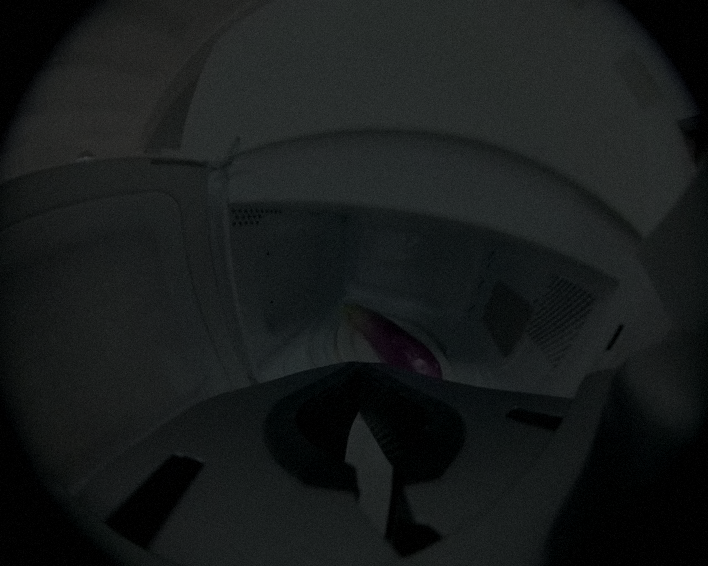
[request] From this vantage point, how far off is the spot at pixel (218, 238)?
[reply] 104 mm
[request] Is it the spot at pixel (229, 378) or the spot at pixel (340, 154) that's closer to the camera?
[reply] the spot at pixel (340, 154)
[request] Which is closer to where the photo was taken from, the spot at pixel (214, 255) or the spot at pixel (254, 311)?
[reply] the spot at pixel (214, 255)
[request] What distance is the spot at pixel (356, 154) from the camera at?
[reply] 62 mm
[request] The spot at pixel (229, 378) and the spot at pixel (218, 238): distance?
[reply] 144 mm
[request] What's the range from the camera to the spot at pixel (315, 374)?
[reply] 85 mm
